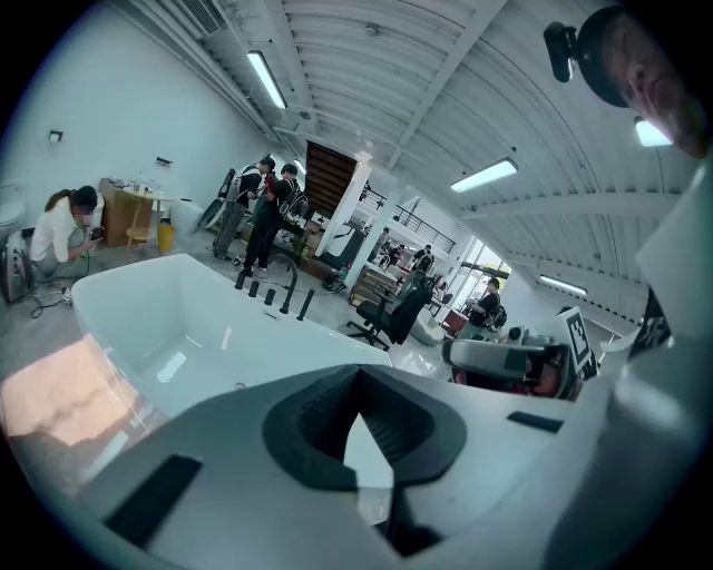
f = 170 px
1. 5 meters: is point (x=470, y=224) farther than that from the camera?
No
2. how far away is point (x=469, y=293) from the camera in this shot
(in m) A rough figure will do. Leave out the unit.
4.0
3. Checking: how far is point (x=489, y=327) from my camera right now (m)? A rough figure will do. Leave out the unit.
1.9
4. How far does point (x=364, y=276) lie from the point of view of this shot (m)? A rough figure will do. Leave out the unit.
2.8
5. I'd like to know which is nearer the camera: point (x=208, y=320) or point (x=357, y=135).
point (x=208, y=320)
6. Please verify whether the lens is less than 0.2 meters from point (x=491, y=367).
Yes
